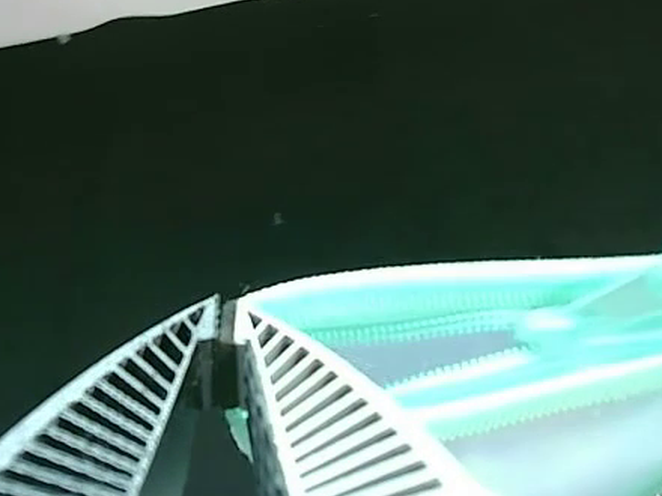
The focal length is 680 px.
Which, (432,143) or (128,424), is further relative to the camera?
(432,143)

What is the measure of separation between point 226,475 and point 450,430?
196 millimetres

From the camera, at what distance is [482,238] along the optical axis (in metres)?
0.380

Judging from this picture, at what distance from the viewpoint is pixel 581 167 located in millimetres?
401

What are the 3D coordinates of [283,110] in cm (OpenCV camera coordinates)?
(-2.9, -8.5, 41.7)

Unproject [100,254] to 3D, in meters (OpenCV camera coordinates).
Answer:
(-0.128, 0.004, 0.373)

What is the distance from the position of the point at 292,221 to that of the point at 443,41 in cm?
16.1

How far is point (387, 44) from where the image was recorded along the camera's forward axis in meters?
0.440

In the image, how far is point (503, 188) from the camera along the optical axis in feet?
1.294

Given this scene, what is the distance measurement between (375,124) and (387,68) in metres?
0.044

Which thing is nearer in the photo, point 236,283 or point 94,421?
point 94,421

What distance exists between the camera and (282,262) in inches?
14.65

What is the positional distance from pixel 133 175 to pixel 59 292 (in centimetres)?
8.1

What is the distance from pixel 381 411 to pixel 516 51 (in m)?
0.384

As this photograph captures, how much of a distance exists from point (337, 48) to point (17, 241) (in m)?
0.230

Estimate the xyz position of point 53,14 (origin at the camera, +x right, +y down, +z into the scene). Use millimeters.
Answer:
(-204, -172, 482)

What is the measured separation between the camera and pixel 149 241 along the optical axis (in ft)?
1.235

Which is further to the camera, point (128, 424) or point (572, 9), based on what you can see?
point (572, 9)

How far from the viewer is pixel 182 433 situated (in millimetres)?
114

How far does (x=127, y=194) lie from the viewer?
1.278 ft

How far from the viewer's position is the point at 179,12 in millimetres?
451
